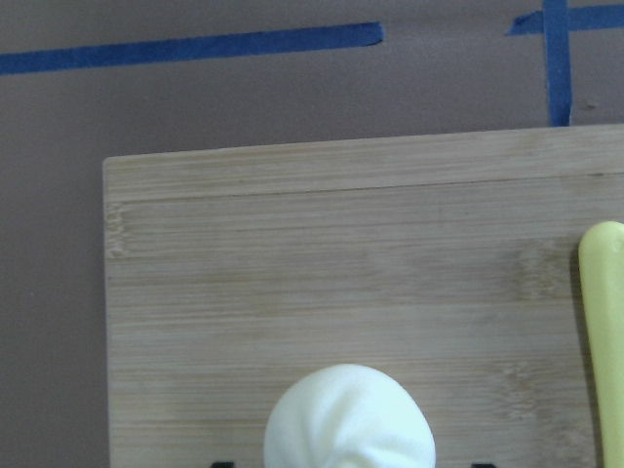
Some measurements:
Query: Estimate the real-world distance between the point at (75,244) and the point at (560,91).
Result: A straight line from the point at (75,244) to the point at (560,91) would be 21.8 cm long.
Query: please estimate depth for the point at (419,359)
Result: The camera is separated from the point at (419,359) by 17.2 cm.
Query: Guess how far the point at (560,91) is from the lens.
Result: The distance from the camera to the point at (560,91) is 18.7 cm.
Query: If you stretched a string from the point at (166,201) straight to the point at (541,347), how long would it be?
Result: In the real scene, the point at (166,201) and the point at (541,347) are separated by 15.6 cm, point to point.
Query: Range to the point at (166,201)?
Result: Relative to the camera, the point at (166,201) sits at a depth of 18.2 cm.
